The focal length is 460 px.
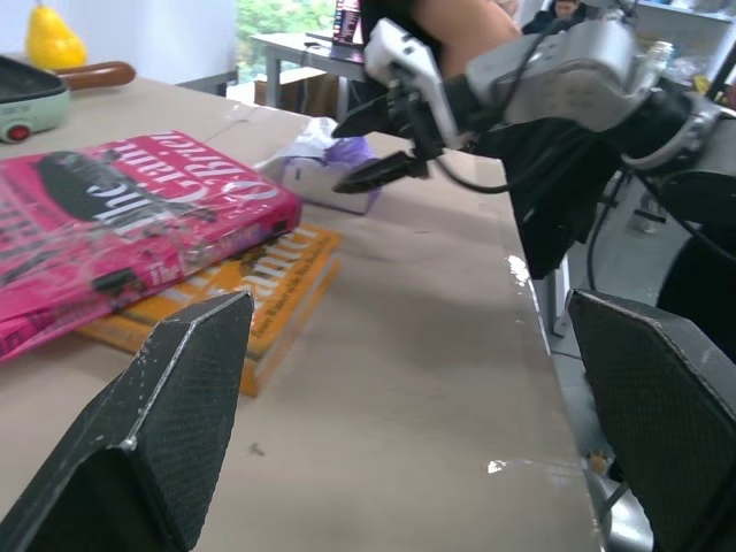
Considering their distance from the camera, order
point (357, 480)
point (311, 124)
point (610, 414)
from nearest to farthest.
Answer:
1. point (610, 414)
2. point (357, 480)
3. point (311, 124)

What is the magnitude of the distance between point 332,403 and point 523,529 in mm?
114

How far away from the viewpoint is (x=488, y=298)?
0.376 metres

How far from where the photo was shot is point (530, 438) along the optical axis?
0.857ft

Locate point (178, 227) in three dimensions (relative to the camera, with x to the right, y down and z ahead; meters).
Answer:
(-0.116, -0.031, 0.278)

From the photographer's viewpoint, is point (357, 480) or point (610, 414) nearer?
point (610, 414)

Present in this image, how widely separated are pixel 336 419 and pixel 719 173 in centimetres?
29.9

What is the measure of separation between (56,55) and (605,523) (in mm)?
780

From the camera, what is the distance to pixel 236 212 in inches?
12.08

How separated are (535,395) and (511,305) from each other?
9.8 cm

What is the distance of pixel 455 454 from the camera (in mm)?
242

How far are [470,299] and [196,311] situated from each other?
313 mm

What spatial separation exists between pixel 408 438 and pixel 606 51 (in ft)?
0.903

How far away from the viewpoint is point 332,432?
0.782 feet

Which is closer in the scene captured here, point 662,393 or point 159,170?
point 662,393

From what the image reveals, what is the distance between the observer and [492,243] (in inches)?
18.10

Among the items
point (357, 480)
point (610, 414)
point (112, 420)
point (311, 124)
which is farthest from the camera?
point (311, 124)

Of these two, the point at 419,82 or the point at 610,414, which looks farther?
the point at 419,82

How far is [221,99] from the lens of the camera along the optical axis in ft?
2.265

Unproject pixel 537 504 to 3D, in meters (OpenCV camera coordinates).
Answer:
(0.085, 0.114, 0.226)

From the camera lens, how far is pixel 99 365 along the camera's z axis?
245 millimetres

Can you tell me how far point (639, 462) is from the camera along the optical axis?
0.076 m

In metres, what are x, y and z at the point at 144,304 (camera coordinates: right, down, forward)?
(-0.128, 0.015, 0.259)
